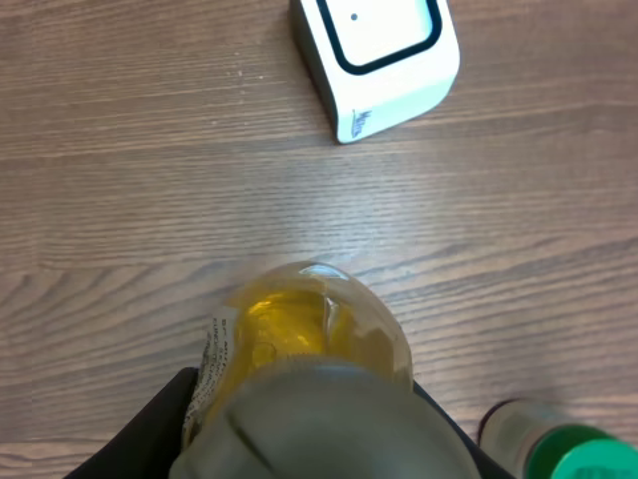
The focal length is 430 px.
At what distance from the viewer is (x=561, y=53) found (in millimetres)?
356

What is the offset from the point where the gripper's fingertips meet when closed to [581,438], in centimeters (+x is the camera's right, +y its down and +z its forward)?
(15.1, 7.5, 15.0)

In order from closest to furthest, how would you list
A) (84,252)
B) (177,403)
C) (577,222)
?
(177,403) → (84,252) → (577,222)

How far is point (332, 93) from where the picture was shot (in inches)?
10.95

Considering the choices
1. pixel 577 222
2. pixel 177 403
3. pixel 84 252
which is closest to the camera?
pixel 177 403

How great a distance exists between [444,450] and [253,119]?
30.7cm

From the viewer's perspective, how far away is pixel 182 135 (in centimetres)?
32.9

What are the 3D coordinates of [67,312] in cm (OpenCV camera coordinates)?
(-18.8, 5.4, 30.9)

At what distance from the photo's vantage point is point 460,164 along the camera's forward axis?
13.41 inches

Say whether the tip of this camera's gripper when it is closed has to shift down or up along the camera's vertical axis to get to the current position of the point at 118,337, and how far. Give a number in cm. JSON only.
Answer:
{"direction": "down", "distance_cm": 3.9}

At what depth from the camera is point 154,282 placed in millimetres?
315

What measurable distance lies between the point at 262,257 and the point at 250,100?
0.124 meters

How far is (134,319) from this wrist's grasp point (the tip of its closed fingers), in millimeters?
253

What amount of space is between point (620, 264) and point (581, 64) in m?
0.160

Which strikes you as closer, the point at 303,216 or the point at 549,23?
the point at 303,216

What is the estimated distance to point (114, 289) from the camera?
31.3cm

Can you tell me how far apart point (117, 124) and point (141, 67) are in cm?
5.0

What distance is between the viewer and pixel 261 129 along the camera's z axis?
1.095 ft

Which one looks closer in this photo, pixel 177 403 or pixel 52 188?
pixel 177 403

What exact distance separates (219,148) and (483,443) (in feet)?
0.942

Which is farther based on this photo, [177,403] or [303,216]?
[303,216]

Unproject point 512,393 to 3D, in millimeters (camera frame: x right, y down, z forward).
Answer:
(141, 112, 324)

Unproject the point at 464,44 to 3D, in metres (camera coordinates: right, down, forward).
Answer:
(0.115, -0.155, 0.352)

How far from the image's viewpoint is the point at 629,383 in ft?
1.084

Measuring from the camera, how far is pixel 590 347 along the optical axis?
33.1 centimetres

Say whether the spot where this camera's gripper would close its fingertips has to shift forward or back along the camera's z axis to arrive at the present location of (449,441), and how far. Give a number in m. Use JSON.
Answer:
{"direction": "back", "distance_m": 0.030}

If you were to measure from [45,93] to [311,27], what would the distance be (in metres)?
0.221
